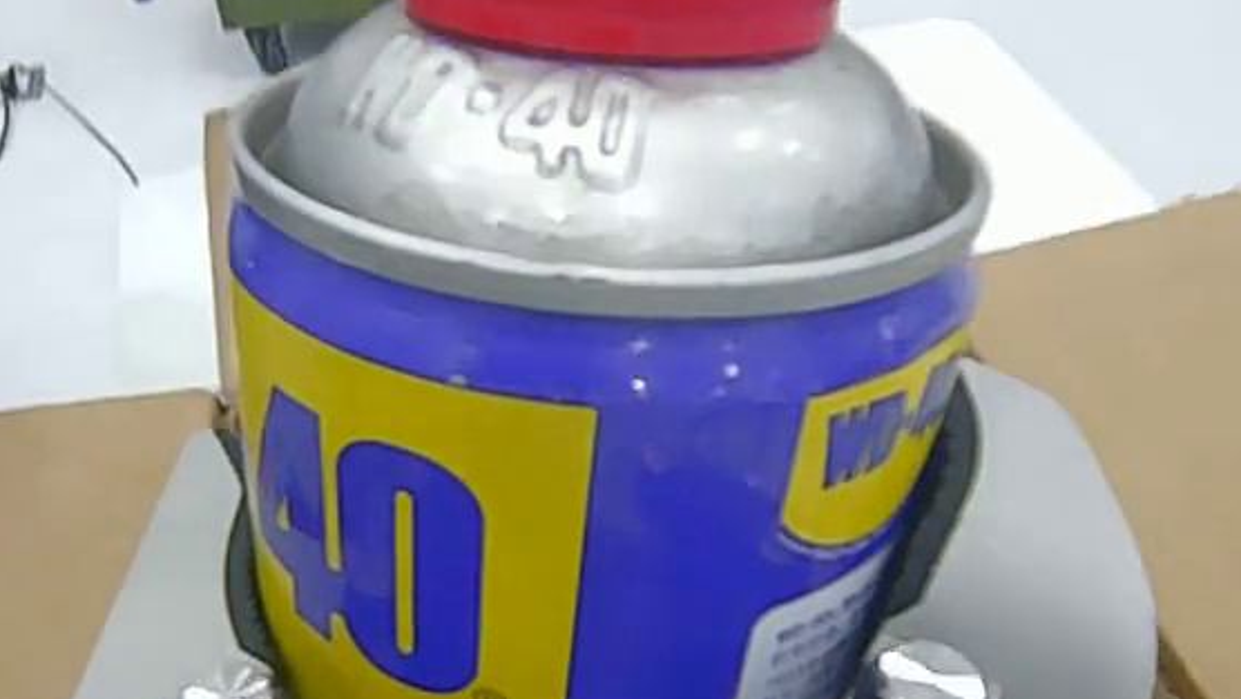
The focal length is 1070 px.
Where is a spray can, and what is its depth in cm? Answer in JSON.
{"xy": [603, 289], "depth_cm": 6.9}
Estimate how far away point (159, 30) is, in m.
2.13
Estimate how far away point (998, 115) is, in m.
0.68
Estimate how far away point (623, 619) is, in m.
0.08
